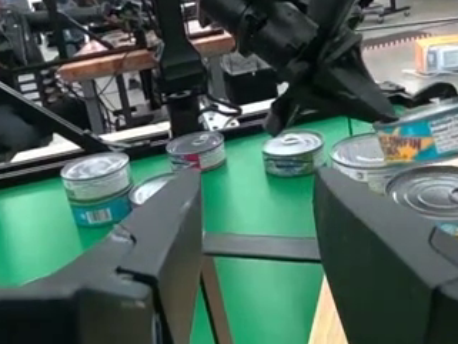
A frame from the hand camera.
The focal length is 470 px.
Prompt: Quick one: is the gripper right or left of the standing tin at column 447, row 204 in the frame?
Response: left

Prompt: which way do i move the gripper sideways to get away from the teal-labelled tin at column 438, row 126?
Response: left

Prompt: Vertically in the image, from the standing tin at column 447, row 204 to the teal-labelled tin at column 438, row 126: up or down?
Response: up

